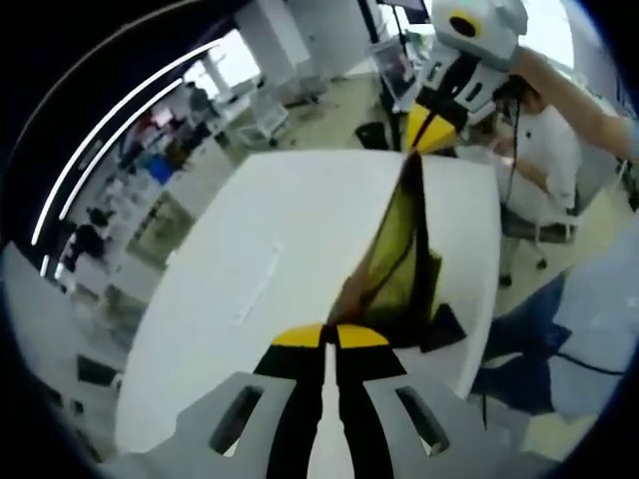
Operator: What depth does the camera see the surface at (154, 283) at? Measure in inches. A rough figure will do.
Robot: The camera sees the surface at (154, 283) at a depth of 66 in.
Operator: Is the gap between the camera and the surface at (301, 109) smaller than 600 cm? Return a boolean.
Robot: True
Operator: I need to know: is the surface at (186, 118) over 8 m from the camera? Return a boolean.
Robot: False
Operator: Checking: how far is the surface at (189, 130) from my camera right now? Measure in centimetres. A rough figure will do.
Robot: The distance between the lens and the surface at (189, 130) is 335 cm.
